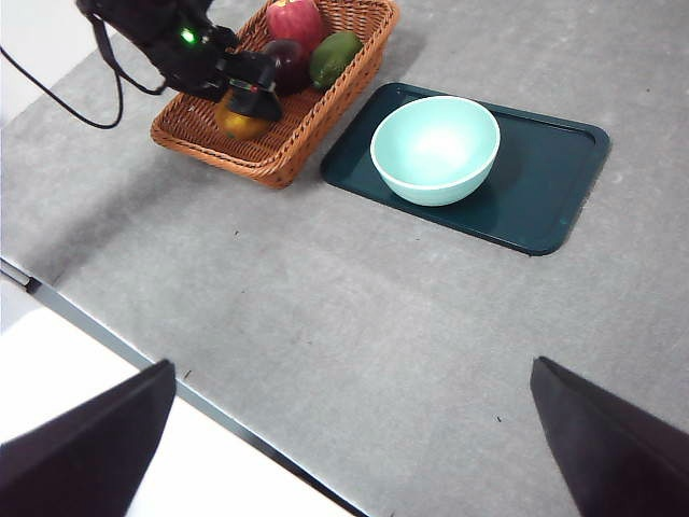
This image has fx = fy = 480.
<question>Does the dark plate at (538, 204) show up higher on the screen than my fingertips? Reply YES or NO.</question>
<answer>YES.</answer>
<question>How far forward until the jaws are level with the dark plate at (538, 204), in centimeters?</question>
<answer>34.1</answer>
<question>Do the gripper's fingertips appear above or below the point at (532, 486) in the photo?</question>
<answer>Above.</answer>
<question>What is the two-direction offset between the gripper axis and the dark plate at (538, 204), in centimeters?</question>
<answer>17.5 to the right, 4.7 down</answer>
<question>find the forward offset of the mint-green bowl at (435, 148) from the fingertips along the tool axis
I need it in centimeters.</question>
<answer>41.0</answer>
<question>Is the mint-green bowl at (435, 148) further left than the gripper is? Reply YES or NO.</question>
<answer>NO.</answer>
